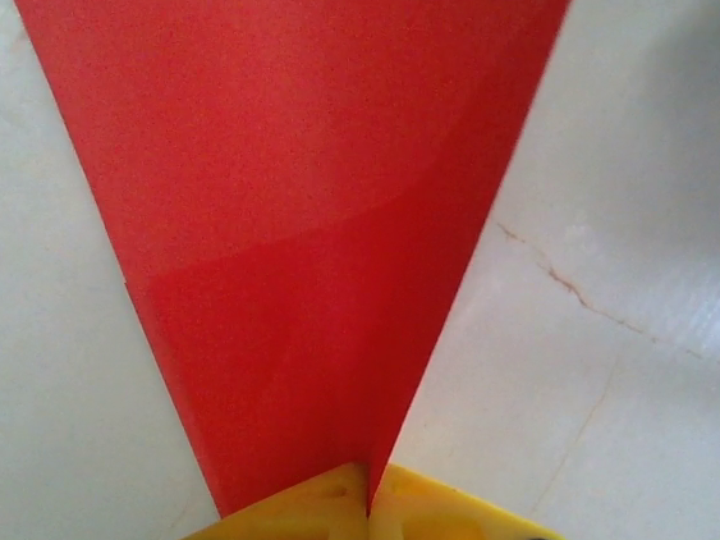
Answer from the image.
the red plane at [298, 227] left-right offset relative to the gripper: 1.3 cm left
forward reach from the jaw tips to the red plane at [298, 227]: 2.0 cm
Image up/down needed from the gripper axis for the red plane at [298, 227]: Up
